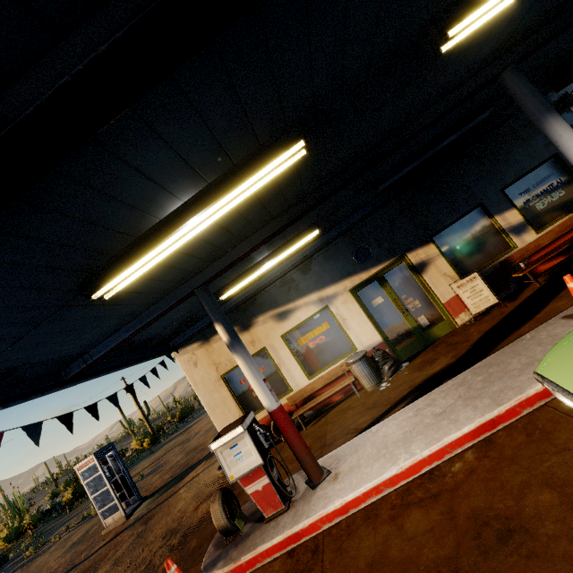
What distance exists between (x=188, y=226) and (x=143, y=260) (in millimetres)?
636

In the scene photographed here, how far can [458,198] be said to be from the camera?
26.8 feet

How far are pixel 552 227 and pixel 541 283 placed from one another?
5.79 ft

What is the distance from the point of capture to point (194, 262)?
15.1 feet

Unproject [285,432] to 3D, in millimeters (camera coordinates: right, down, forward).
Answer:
(-23, 2497, 4887)

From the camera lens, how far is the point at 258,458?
15.1 feet

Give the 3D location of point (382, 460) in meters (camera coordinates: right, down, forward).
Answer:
(1.43, 2.60, 4.27)

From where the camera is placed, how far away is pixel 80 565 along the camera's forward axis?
29.9ft

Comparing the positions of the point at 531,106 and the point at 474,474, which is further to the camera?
the point at 531,106

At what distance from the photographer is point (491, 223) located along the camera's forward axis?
8062 millimetres

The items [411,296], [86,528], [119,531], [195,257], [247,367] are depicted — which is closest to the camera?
[195,257]

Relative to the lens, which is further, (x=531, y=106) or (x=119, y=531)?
(x=119, y=531)

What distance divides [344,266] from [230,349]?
15.5 ft

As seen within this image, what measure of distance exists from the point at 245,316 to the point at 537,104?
7.82 meters

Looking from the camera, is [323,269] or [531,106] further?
[323,269]

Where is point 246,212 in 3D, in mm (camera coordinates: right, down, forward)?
(-573, -1061, 4117)

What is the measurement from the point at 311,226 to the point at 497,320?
196 inches

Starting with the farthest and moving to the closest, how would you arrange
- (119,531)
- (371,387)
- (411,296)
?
(119,531) → (411,296) → (371,387)

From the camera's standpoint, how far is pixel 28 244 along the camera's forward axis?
2.30 metres

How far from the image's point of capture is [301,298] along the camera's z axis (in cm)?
872

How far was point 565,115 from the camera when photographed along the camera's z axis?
7.87m

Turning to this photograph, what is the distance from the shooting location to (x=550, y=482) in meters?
2.75

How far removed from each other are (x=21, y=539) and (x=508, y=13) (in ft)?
135
